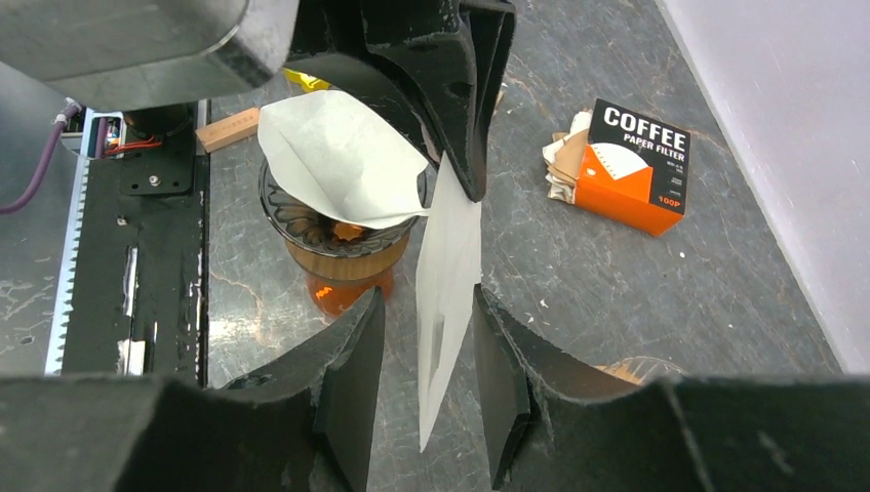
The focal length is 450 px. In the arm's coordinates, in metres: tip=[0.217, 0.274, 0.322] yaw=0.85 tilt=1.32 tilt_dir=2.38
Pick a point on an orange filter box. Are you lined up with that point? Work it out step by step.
Orange filter box: pixel (629, 189)
Where the gripper would land if lowered straight down: (377, 396)
Gap right in the picture ≈ 0.273 m
Gap up in the picture ≈ 0.228 m
Picture right, in the arm's axes = (cos(yaw), sin(yaw)) = (cos(0.85), sin(0.85)) = (0.660, 0.751)
Picture up, in the arm's axes = (-sin(yaw), cos(yaw)) = (-0.751, 0.660)
Move = gap right × picture right + gap up × picture up = 0.273 × (0.660, 0.751) + 0.228 × (-0.751, 0.660) = (0.009, 0.356) m
Goal = tip + move = (0.217, 0.274) + (0.009, 0.356) = (0.226, 0.630) m
Distance to move = √(0.009² + 0.356²) = 0.356 m
Lined up (within 0.02 m)? 0.356 ≥ 0.02, so no
